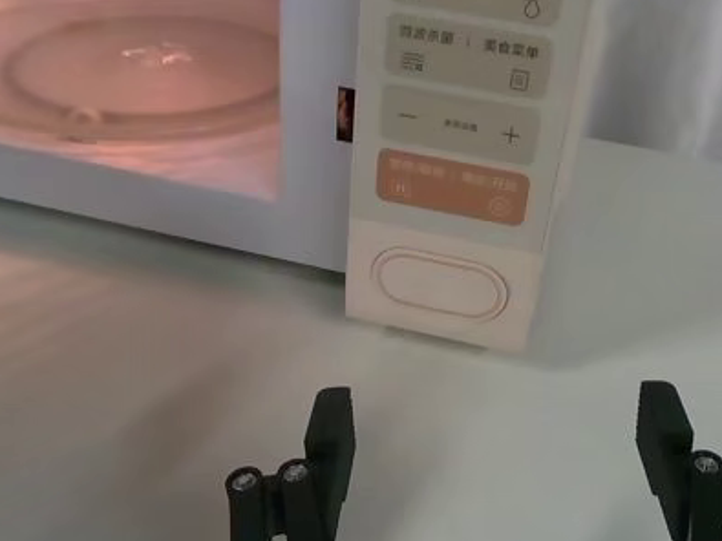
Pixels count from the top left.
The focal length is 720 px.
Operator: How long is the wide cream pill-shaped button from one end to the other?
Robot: 5.8 centimeters.
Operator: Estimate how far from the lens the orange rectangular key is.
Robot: 27.8 centimeters.
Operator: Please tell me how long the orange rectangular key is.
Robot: 6.0 centimeters.
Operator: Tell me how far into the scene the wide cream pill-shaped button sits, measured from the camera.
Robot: 29.9 centimeters.
